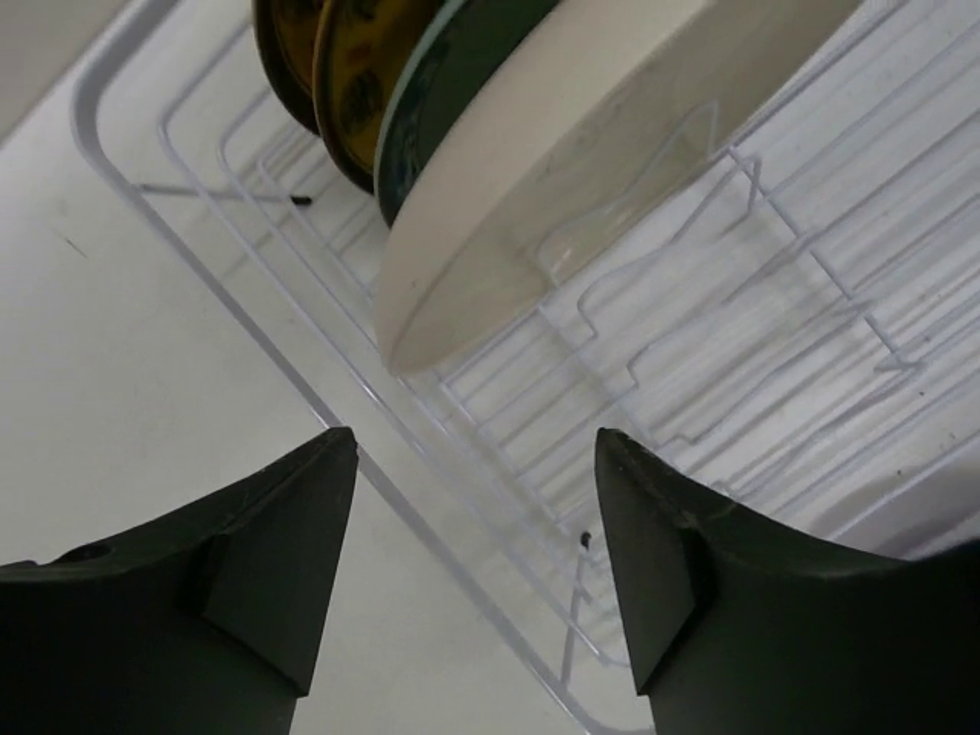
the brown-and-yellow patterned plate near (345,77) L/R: left
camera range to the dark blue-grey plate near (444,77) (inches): 6.8
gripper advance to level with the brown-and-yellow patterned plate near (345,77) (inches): 4.4
